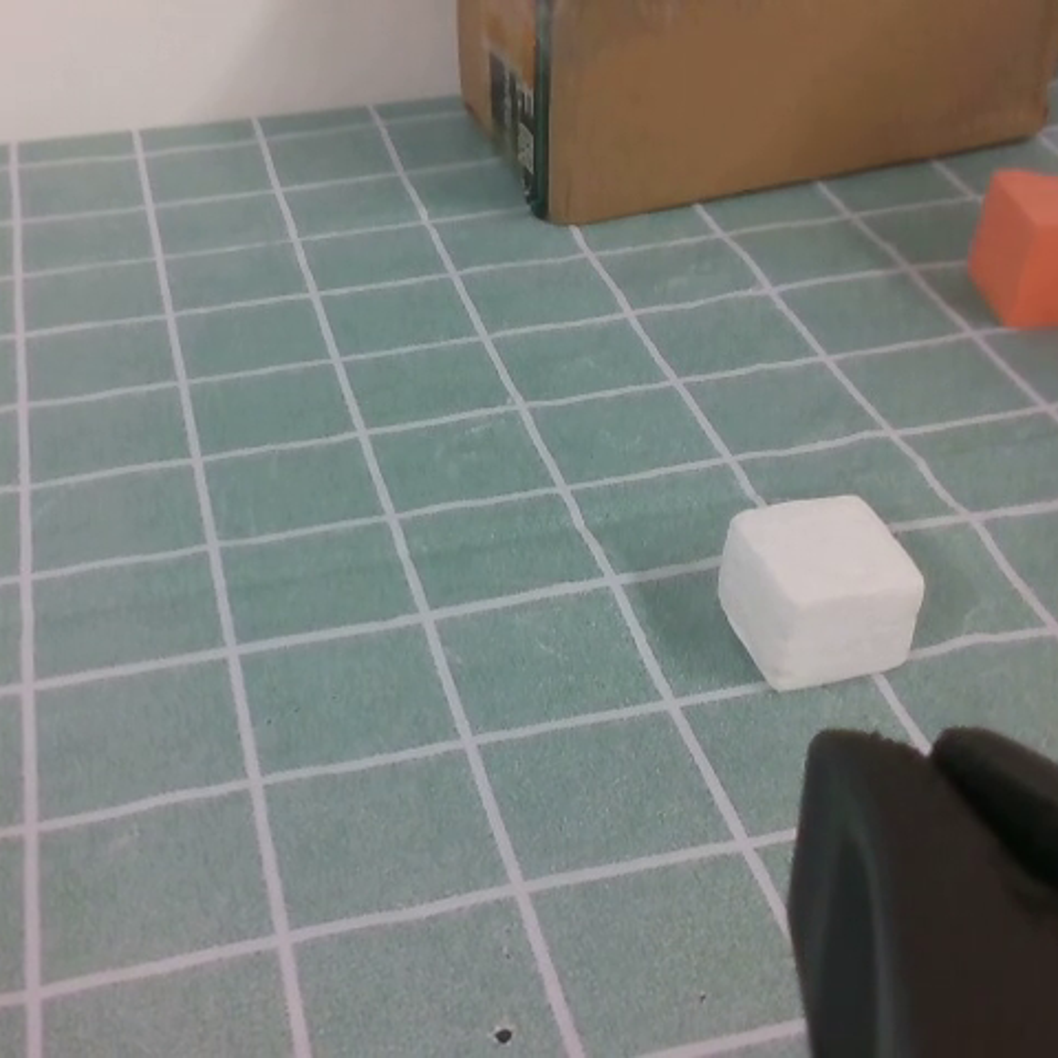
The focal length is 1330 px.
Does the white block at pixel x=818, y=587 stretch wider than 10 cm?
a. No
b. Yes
a

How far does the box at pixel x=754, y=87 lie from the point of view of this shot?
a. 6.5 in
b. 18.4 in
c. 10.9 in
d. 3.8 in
b

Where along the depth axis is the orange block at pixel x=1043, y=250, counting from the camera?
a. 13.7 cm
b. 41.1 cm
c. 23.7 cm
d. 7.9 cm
b

